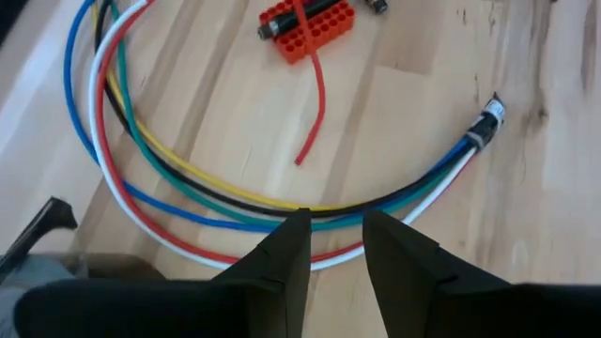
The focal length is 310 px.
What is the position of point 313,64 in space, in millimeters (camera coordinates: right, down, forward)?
(8, -85, 240)

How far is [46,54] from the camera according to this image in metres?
0.26

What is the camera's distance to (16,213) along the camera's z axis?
0.22 metres

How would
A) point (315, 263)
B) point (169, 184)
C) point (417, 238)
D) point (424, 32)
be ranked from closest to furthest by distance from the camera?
point (417, 238), point (315, 263), point (169, 184), point (424, 32)

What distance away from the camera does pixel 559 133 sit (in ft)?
0.71

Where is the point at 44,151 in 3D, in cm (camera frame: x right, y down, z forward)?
(-20.1, -1.6, 23.3)

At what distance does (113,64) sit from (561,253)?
1.173 feet

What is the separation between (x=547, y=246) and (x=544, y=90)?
11.5 cm

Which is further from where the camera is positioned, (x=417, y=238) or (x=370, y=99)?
(x=370, y=99)

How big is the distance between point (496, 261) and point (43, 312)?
22.9 cm

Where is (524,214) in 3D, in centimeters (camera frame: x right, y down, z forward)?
(14.9, 2.9, 20.3)

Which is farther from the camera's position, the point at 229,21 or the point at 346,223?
the point at 229,21

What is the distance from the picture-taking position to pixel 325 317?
0.633 feet

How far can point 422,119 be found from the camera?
22.4cm

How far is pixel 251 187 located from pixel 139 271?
92mm

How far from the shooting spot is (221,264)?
0.658ft

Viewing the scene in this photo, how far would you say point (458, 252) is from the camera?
199 mm

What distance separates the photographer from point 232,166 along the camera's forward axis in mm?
222

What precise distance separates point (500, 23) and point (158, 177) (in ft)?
0.96

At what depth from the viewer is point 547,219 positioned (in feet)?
0.66

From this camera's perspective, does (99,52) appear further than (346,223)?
Yes

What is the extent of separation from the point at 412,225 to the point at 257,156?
119mm

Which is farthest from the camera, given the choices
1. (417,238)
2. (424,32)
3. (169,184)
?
(424,32)
